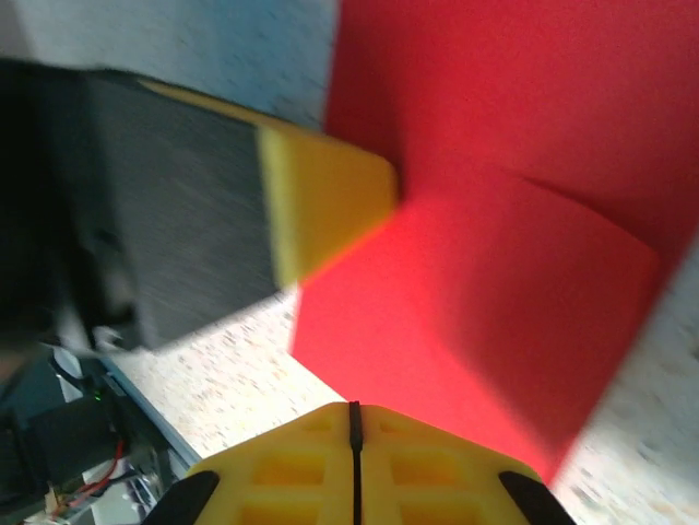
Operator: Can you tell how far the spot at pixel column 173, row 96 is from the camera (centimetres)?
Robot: 8.2cm
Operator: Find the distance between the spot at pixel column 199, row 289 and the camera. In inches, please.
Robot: 3.6in
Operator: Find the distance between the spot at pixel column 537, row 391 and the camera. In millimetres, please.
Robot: 99mm
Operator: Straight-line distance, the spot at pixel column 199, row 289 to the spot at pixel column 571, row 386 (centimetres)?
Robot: 8.4cm
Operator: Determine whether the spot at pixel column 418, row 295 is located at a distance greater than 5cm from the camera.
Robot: yep
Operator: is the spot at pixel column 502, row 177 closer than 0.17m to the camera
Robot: yep
